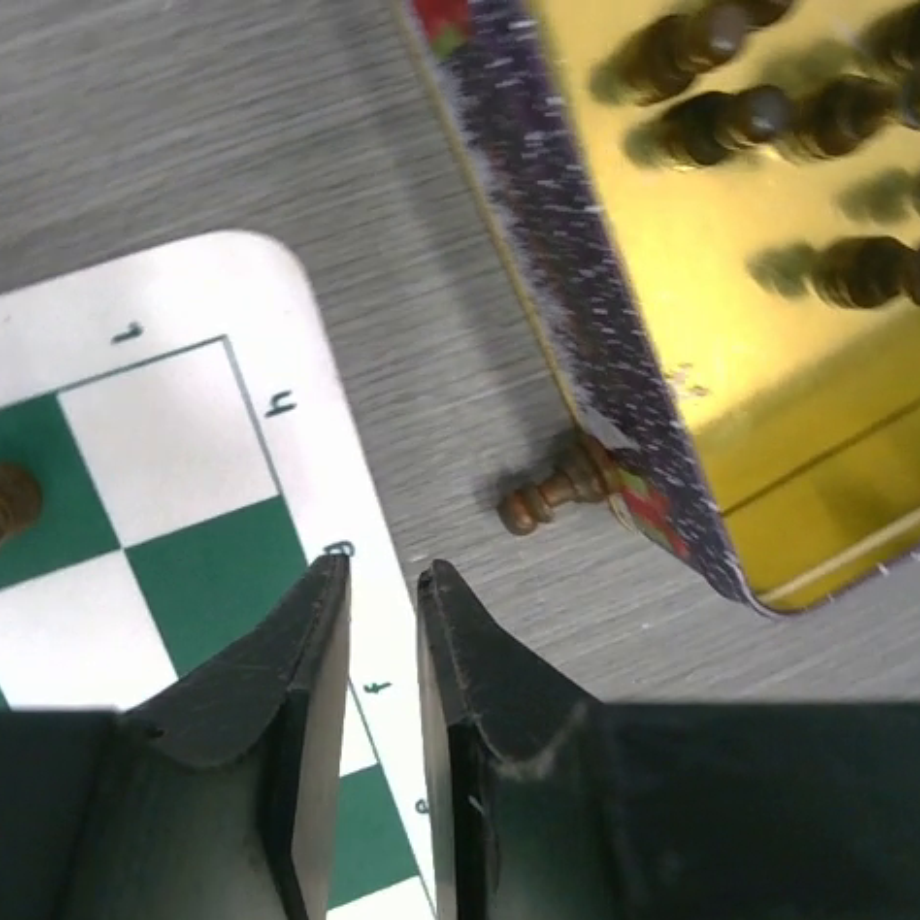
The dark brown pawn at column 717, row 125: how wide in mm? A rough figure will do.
13 millimeters
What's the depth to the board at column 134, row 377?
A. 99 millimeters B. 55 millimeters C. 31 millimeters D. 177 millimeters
D.
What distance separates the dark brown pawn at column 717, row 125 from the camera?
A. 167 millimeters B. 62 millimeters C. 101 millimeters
A.
